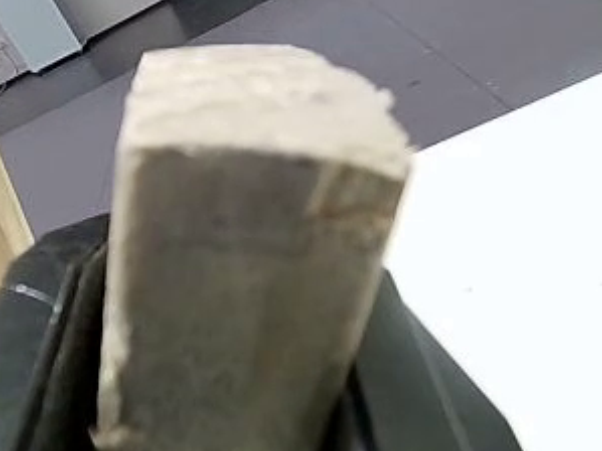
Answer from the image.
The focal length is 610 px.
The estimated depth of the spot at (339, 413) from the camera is 6.5 cm.
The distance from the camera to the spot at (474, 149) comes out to 39.6 cm.
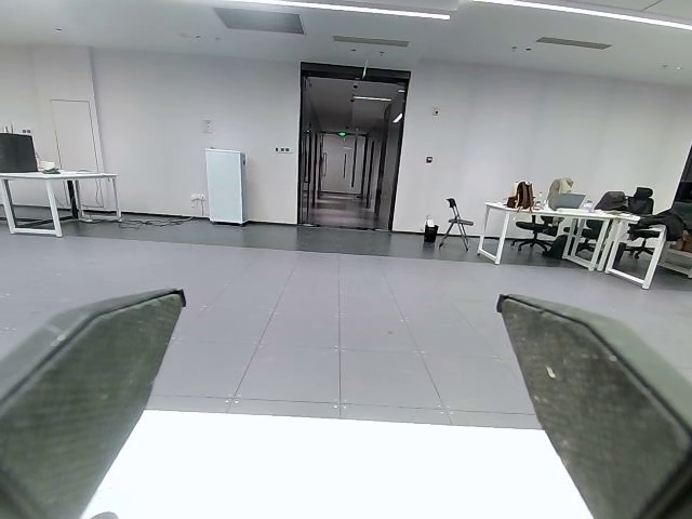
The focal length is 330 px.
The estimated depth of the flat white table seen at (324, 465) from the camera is 33.6 cm.
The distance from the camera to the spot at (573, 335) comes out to 6.7 cm.
